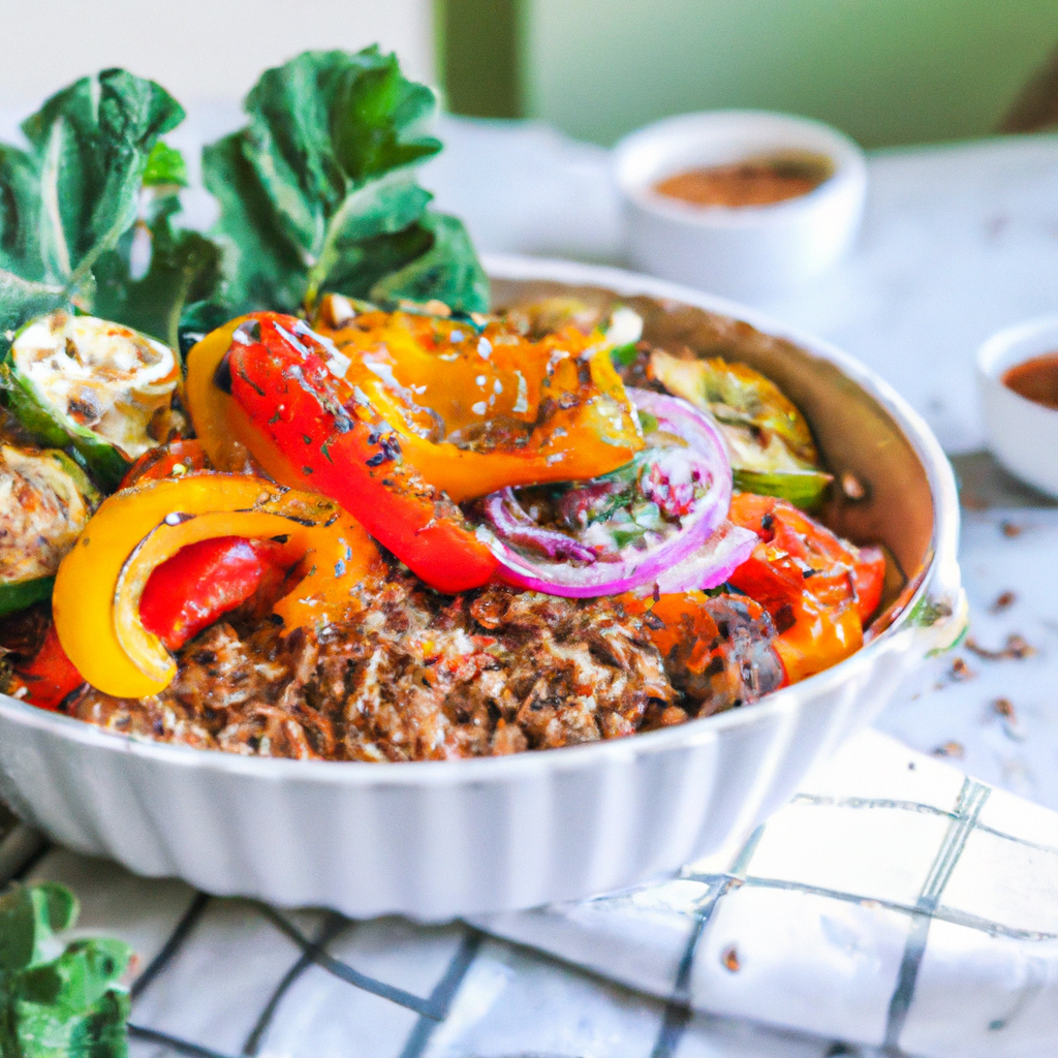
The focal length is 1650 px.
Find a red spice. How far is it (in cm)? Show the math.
Location: (747, 181)
Endpoints: (656, 189), (828, 173)
Apparent span = sqrt((828 - 656)^2 + (189 - 173)^2) = 173 px
Real span ≈ 6.4 cm
Depth = focal length * real span / apparent span = 1650 * 6.4 / 173 = 61.0 cm
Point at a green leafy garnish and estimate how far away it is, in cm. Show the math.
Location: (337, 191)
Endpoints: (265, 73), (402, 300)
Apparent span = sqrt((402 - 265)^2 + (300 - 73)^2) = 265 px
Real span ≈ 6.6 cm
Depth = focal length * real span / apparent span = 1650 * 6.6 / 265 = 41.1 cm
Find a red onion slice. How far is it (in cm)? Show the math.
Location: (631, 561)
Endpoints: (502, 576), (729, 487)
Apparent span = sqrt((729 - 502)^2 + (576 - 487)^2) = 244 px
Real span ≈ 5.1 cm
Depth = focal length * real span / apparent span = 1650 * 5.1 / 244 = 34.5 cm
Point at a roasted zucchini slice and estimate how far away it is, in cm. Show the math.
Location: (751, 426)
Endpoints: (656, 349), (821, 497)
Apparent span = sqrt((821 - 656)^2 + (497 - 349)^2) = 222 px
Real span ≈ 5.3 cm
Depth = focal length * real span / apparent span = 1650 * 5.3 / 222 = 39.4 cm
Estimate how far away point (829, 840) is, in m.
0.364
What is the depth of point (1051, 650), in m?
0.421
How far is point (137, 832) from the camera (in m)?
0.328
